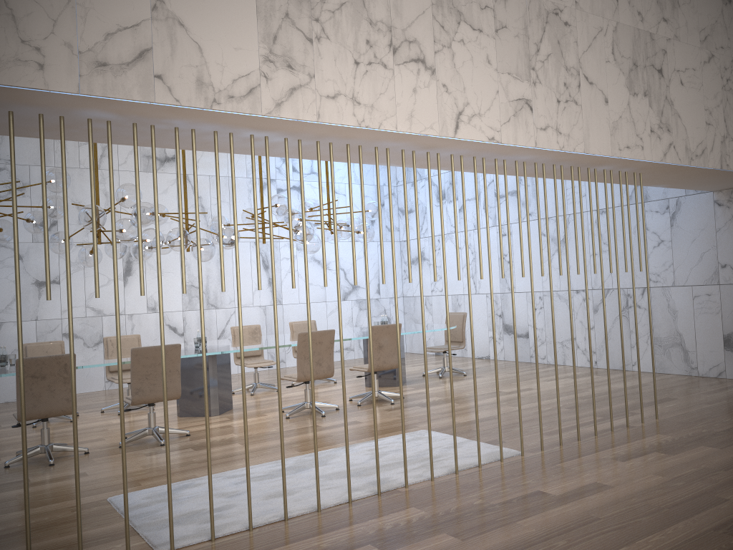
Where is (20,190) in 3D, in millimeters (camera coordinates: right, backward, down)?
(-5531, -10145, -1344)

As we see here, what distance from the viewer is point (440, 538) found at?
11.8 ft

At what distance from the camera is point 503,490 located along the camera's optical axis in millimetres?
4366

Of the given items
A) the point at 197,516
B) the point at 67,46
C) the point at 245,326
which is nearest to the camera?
the point at 67,46

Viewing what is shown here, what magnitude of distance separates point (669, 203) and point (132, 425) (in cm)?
775

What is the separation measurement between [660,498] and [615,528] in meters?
0.65

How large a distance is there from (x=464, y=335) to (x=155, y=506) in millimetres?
6615

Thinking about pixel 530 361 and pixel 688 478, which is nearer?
pixel 688 478

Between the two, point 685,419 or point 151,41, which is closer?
point 151,41

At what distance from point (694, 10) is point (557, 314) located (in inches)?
211

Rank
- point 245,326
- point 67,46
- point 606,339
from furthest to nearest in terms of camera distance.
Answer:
point 245,326 > point 606,339 > point 67,46

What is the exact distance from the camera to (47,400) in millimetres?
5864

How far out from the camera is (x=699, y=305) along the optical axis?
869 cm

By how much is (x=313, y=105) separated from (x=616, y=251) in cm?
352

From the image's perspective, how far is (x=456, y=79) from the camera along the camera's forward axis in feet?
15.3

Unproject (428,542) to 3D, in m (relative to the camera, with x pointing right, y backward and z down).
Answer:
(0.35, -3.55, 1.50)

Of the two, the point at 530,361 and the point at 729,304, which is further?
the point at 530,361

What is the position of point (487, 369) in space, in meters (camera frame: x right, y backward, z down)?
(2.05, -10.71, 1.59)

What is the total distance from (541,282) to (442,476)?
6809 millimetres

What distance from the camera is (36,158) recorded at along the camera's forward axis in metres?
10.3

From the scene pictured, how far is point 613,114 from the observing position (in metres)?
5.69

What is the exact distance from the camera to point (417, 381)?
9.75 metres

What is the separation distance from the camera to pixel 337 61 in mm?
4087
